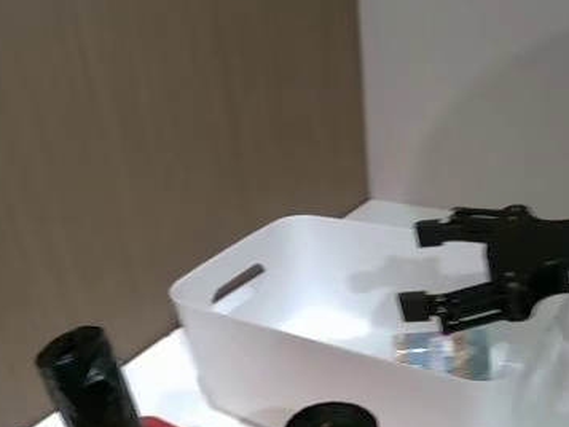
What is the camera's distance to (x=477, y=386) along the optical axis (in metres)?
0.367

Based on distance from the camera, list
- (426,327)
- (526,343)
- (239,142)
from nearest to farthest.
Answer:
(526,343)
(426,327)
(239,142)

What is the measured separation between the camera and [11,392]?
54.0cm

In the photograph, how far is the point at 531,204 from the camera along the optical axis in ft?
2.683

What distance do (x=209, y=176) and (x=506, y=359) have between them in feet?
1.184

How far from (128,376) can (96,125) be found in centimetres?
24.4

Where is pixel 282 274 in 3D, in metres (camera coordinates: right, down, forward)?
(-0.001, 0.064, 0.649)

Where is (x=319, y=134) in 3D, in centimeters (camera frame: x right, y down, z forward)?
(4.8, -10.5, 85.1)

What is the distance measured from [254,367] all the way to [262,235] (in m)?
0.170

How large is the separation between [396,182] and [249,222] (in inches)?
10.74

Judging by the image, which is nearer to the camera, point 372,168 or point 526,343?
point 526,343

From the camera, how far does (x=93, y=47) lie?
1.844ft

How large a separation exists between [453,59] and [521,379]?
1.723 ft

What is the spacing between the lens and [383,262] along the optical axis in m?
0.610

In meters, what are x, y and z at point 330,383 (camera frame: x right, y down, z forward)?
(0.033, 0.121, 0.439)

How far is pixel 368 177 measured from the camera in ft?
3.153

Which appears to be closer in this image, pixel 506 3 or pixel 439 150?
pixel 506 3

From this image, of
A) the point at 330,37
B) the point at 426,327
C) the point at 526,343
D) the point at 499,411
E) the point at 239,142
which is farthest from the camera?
the point at 330,37

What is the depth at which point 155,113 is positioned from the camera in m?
0.627

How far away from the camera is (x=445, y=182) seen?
88.2 centimetres

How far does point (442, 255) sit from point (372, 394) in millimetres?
192

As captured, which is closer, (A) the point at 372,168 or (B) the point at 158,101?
(B) the point at 158,101

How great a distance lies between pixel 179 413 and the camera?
552mm
